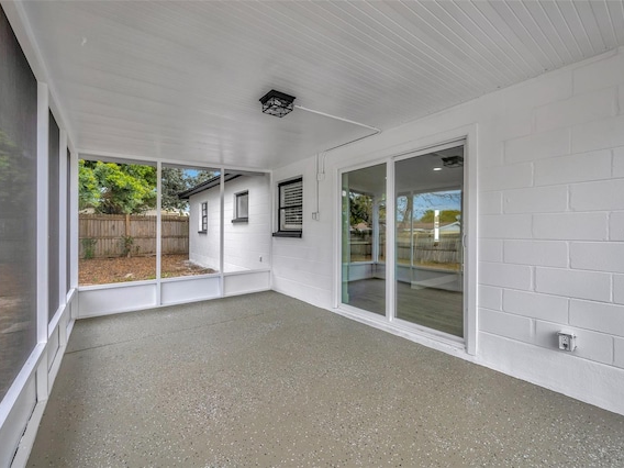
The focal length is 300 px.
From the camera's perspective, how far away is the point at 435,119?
3.23 metres

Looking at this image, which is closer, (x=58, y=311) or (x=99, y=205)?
(x=58, y=311)

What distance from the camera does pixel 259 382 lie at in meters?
2.52

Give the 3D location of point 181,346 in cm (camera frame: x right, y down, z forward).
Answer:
(-143, 123, 329)

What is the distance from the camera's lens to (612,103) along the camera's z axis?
2141 mm

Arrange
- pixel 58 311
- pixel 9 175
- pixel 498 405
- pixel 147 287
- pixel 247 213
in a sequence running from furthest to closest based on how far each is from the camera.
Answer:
pixel 247 213 > pixel 147 287 > pixel 58 311 > pixel 498 405 > pixel 9 175

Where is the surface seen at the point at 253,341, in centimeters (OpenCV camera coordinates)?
(-67, 122, 344)

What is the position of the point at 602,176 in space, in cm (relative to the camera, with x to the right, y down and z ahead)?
(210, -42, 217)

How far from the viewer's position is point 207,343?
11.1 ft

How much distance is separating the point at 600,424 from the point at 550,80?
2.53 meters

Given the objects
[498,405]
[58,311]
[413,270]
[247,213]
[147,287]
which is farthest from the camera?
[247,213]

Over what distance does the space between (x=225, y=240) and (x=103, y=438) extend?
18.4ft

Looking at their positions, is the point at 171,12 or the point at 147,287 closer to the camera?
the point at 171,12

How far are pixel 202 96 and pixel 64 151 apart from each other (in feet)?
6.54

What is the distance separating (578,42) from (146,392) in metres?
4.04

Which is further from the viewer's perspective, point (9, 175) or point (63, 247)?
point (63, 247)

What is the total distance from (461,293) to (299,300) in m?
2.77

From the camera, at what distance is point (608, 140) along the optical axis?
2153 millimetres

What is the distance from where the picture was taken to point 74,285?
4.30 metres

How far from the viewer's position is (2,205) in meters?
1.58

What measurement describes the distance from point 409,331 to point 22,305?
3495mm

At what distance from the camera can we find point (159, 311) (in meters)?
4.68

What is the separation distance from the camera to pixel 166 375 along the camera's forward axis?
2.65m
